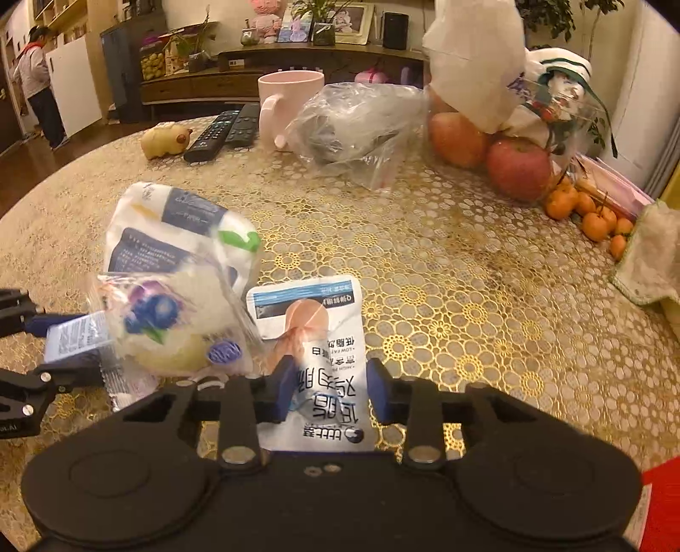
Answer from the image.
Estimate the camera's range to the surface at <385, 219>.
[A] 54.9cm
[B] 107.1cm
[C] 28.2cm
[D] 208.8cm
[C]
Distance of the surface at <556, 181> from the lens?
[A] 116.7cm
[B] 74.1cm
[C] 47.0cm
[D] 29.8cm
[D]
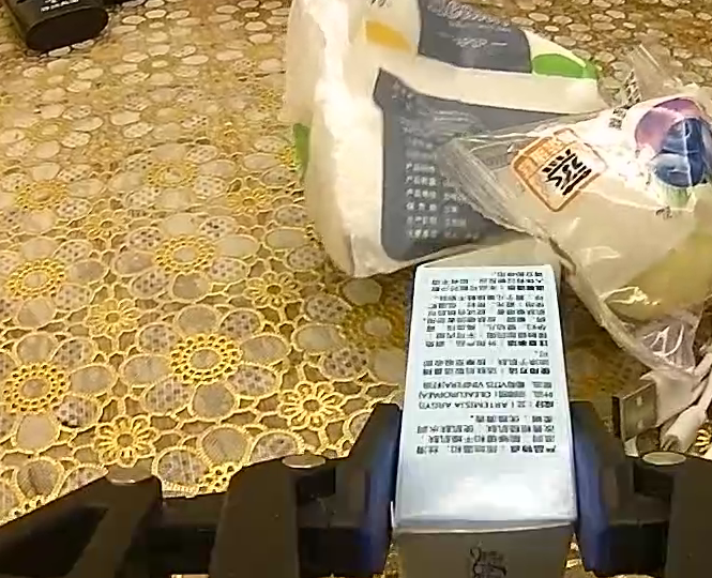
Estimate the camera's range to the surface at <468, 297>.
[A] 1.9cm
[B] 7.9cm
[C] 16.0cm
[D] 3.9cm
[C]
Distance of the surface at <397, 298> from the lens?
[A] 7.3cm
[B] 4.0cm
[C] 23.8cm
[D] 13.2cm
[C]
